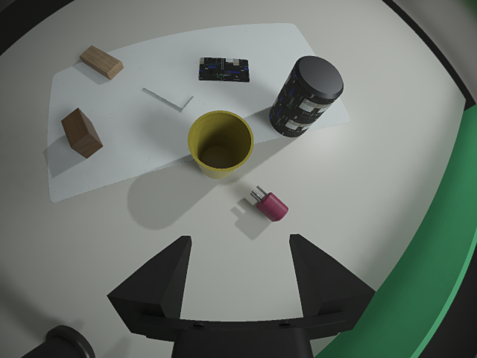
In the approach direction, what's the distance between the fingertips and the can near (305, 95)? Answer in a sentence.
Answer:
In the pointing direction, the distance still to close between the jaws and the can near (305, 95) is 134 mm.
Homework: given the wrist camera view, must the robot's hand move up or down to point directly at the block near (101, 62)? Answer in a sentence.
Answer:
Per the wrist feed, pointing the jaws at the block near (101, 62) needs a move up.
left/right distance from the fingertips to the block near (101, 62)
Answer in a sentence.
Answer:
The TCP must translate sideways to align with the block near (101, 62), by 241 mm to the left.
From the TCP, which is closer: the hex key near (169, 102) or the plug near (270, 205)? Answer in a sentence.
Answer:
Of the hex key near (169, 102) and the plug near (270, 205), the one closer to the gripper's fingertips is the plug.
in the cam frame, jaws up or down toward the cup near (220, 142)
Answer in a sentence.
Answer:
Seen from the hand camera, aiming at the cup near (220, 142) calls for a shift up.
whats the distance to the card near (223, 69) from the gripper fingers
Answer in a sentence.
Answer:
The Euclidean distance from the gripper fingertips to the card near (223, 69) is 309 mm.
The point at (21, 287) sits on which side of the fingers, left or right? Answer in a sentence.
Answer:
To grasp the point at (21, 287), the jaws have to slide left.
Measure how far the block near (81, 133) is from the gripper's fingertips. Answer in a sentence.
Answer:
The gap between the jaw tips and the block near (81, 133) is about 254 mm.
